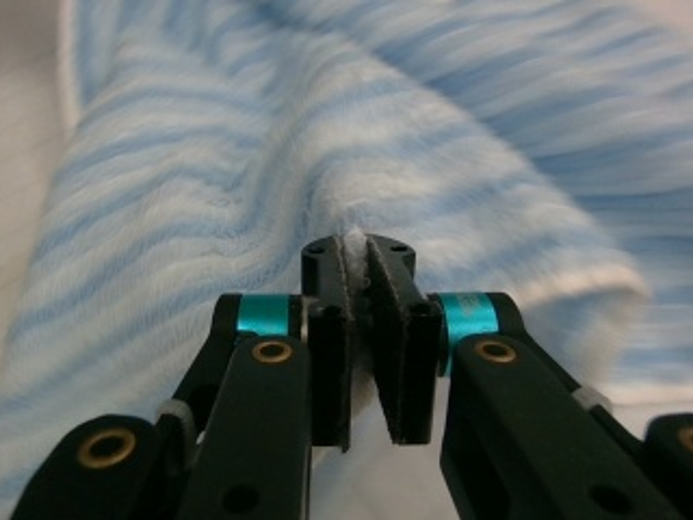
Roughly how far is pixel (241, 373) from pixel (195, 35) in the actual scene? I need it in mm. My estimate is 218mm.
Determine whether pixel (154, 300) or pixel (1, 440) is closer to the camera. Should be pixel (1, 440).
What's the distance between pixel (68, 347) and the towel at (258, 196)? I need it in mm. My estimate is 84mm.
